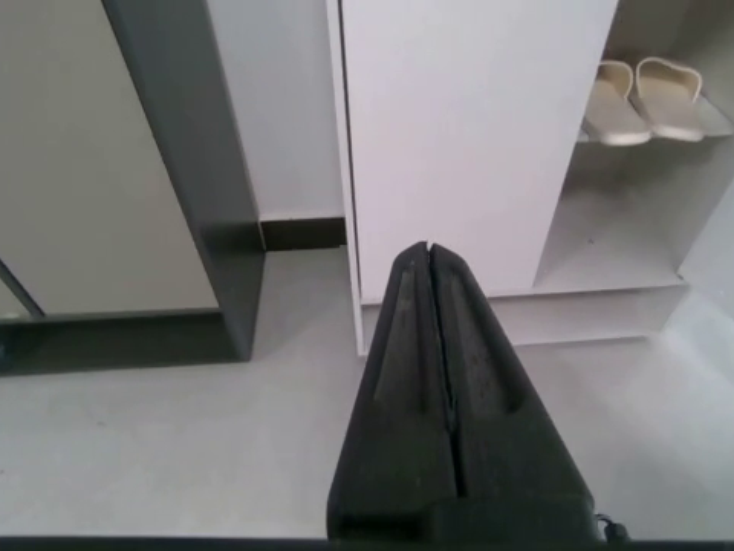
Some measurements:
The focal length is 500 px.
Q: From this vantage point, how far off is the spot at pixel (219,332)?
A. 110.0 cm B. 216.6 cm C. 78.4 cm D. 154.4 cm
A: C
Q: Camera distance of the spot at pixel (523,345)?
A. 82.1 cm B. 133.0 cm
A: A
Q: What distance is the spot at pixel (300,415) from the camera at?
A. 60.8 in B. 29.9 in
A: B
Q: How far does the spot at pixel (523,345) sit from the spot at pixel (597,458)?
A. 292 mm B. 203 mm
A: B
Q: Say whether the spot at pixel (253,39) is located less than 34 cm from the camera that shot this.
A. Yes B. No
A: B
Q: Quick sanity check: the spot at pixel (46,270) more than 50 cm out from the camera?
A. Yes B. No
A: A
